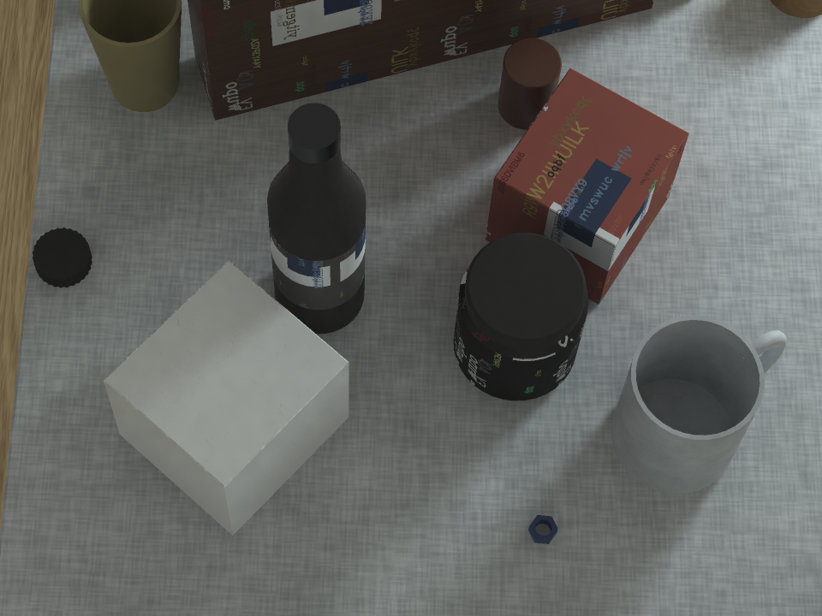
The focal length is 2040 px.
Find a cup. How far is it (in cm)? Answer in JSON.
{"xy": [141, 62], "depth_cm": 133.9}
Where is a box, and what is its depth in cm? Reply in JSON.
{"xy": [588, 177], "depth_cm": 129.8}
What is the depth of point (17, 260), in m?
2.148
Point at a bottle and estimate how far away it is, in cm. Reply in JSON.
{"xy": [318, 225], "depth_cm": 121.2}
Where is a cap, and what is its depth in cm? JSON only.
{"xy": [62, 257], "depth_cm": 135.3}
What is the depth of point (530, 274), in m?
1.263
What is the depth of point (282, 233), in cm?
122.8
